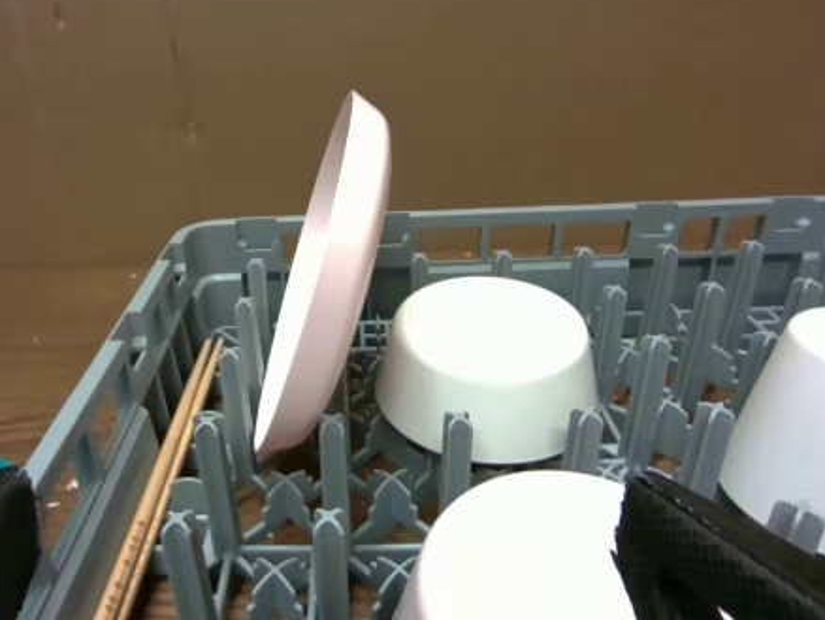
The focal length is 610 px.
i need the depth for the plate located at column 330, row 264
=> 0.226 m
